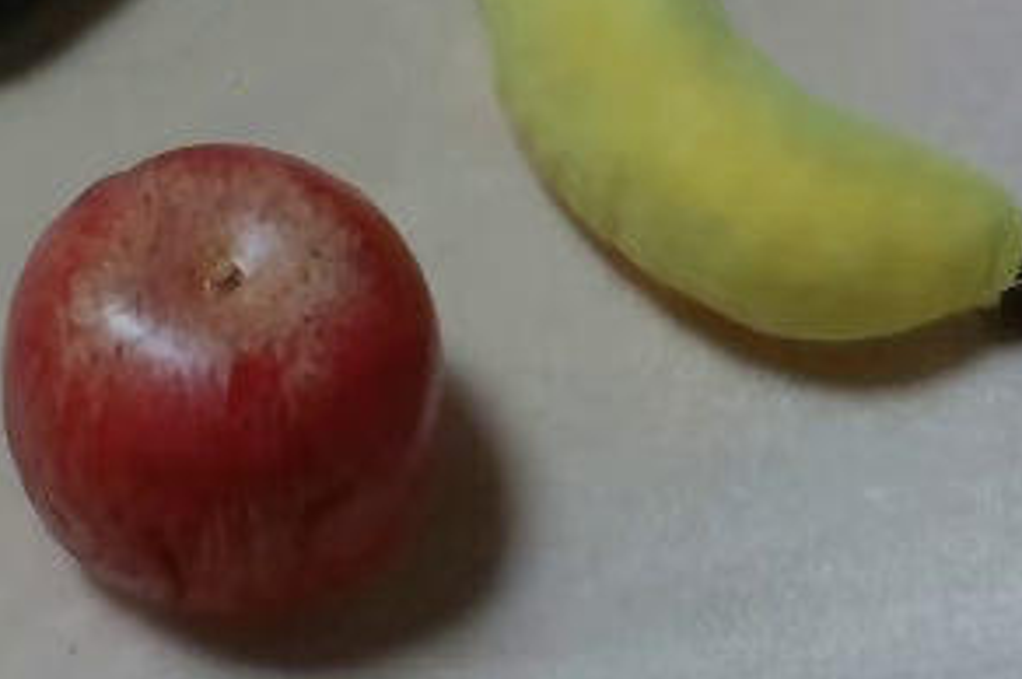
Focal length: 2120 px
Q: To slide the apple away from the centre of the photo, which side of it should I push, right or left?
A: right
Q: Starting from the centre of the picture, which direction leads toward the apple, right or left?
A: left
